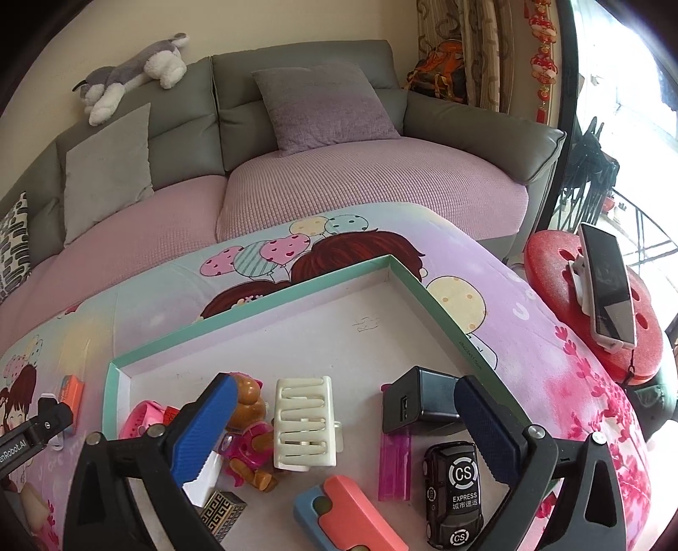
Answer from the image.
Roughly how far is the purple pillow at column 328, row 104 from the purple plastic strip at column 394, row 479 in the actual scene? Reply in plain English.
My estimate is 881mm.
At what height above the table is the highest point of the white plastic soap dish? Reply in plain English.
It reaches 45mm.
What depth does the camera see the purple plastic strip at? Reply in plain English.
The purple plastic strip sits about 127mm away.
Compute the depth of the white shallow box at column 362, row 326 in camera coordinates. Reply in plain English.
Estimated at 217mm.
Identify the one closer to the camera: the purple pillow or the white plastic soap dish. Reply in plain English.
The white plastic soap dish is the nearer one.
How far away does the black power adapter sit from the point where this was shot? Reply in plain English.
Roughly 118mm.
